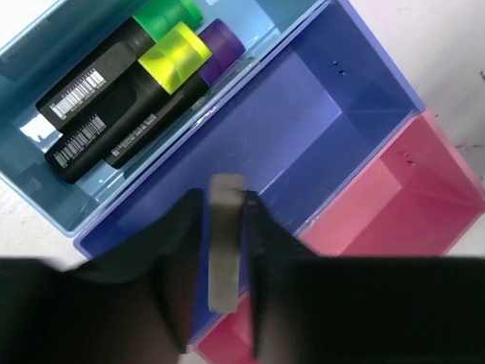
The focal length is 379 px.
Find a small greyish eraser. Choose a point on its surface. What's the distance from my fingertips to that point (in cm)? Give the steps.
Where the fingertips would meet: at (222, 198), depth ~ 14.9 cm
Small greyish eraser: at (227, 244), depth ~ 13.4 cm
Forward = object depth - fingertip depth = 13.4 - 14.9 = -1.5 cm
Right of the fingertips ~ 0.2 cm
Down from the fingertips ~ 1.5 cm
Straight-line distance = sqrt(forward**2 + right**2 + down**2) = sqrt((-1.5)**2 + 0.2**2 + 1.5**2) = 2.1 cm
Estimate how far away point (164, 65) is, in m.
0.197
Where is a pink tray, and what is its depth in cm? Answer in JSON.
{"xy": [416, 201], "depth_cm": 25.8}
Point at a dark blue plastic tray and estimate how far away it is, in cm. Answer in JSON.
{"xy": [320, 115], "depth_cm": 25.5}
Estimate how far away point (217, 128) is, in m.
0.238
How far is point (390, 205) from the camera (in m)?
0.272
